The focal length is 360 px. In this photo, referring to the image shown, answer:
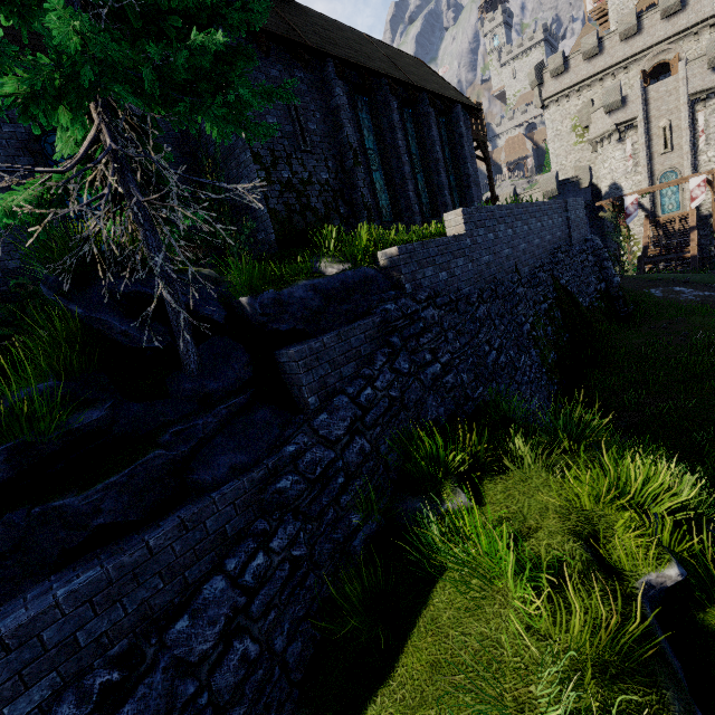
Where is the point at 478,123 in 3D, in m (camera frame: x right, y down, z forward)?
(8.41, -16.23, 24.80)

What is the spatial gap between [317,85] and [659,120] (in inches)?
1457

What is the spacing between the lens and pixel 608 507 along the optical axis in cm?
395

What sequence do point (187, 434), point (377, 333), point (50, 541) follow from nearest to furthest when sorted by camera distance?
point (50, 541) < point (187, 434) < point (377, 333)

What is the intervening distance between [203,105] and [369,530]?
18.8 ft

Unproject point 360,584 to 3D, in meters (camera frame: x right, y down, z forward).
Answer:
(0.03, 2.83, 4.45)

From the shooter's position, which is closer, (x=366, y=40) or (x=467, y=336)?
(x=467, y=336)

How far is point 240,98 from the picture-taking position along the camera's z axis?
12.6 feet

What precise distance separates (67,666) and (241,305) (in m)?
4.22

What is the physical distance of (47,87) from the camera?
3.24 meters

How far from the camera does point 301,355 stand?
203 inches

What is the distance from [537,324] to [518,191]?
237 feet

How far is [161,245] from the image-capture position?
4719 mm

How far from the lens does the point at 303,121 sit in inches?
438

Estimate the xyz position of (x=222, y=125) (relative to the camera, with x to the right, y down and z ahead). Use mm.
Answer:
(-1522, -2622, 4043)

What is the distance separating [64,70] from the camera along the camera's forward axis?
347cm

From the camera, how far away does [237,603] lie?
3971 millimetres

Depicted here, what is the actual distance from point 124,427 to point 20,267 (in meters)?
7.11

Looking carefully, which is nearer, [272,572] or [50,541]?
[50,541]

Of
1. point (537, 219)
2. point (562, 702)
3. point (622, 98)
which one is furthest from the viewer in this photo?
point (622, 98)

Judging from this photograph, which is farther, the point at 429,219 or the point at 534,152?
the point at 534,152

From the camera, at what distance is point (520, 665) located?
2.96m

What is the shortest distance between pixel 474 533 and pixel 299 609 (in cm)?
237
